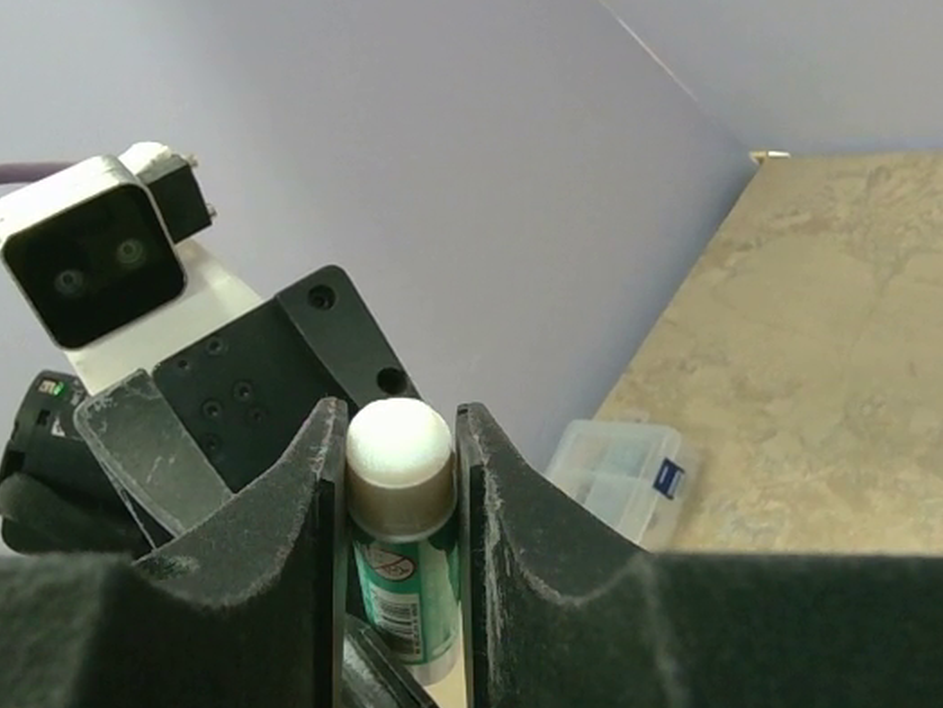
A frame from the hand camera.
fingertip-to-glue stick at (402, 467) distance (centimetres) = 2.6
